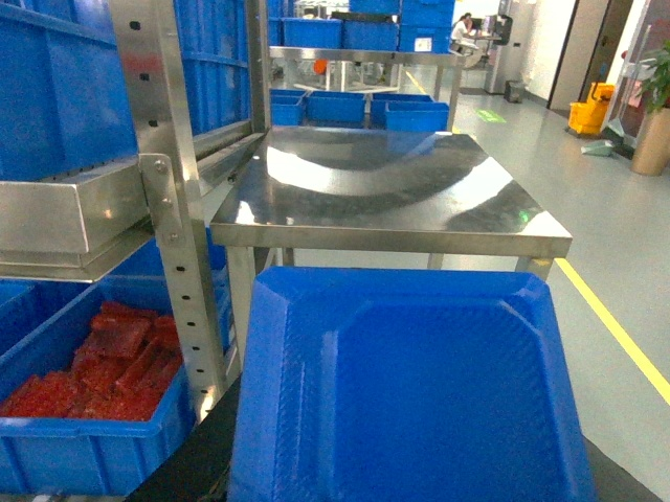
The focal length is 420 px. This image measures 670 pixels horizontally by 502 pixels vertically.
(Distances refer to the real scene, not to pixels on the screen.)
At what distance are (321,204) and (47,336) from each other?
25.36 inches

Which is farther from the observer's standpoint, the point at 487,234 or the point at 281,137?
the point at 281,137

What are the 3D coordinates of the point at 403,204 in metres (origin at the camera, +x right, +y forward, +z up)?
(0.102, 0.738, 0.100)

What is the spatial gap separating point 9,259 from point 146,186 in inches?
6.28

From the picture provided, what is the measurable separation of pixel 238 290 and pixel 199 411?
0.231 metres

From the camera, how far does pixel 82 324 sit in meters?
0.988

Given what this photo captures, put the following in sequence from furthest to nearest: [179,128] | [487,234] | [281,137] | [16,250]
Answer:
[281,137]
[487,234]
[179,128]
[16,250]

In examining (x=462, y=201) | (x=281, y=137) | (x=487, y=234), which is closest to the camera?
(x=487, y=234)

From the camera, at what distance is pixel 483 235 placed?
2.132ft

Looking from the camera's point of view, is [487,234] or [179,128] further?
[487,234]

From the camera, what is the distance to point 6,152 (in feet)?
1.365

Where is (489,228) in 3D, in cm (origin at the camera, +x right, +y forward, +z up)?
(22.8, 66.8, 5.3)

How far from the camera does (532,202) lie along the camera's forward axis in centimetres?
75.6

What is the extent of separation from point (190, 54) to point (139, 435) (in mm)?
666

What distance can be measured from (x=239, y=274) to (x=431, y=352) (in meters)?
0.640

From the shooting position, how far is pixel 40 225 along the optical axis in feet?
1.292

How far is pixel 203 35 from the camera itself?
0.839 metres

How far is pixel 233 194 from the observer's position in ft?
2.416

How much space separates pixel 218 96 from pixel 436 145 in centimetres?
53.6

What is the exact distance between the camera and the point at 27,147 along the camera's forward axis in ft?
1.454

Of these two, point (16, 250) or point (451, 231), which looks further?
point (451, 231)

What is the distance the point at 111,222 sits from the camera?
447 mm

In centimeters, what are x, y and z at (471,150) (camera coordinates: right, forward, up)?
(31.2, 104.3, 27.7)
